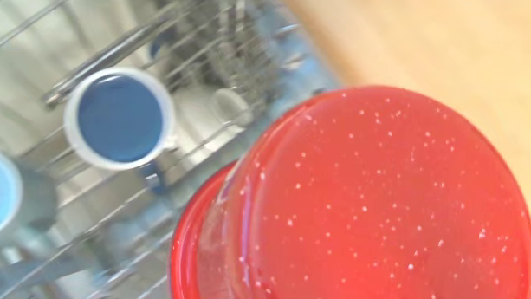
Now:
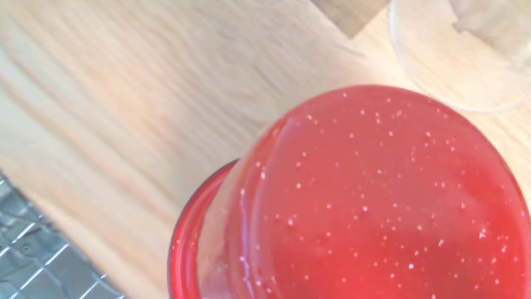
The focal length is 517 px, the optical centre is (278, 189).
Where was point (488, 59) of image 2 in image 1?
out of view
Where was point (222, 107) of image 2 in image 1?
out of view
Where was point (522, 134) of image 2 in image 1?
out of view
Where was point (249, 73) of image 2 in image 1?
out of view
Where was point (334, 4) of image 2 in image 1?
out of view
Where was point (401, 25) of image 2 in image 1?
out of view
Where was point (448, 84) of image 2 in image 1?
out of view
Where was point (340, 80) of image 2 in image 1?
out of view
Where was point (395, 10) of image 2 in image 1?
out of view
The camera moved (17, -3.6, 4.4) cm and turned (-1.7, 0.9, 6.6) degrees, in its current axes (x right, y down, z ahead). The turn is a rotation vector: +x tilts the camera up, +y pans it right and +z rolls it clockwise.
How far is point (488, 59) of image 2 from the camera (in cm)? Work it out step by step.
Same point in image 1: out of view, so can't triangulate
Depth ~ 24.5 cm
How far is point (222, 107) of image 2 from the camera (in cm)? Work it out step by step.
Same point in image 1: out of view, so can't triangulate
Depth ~ 22.9 cm
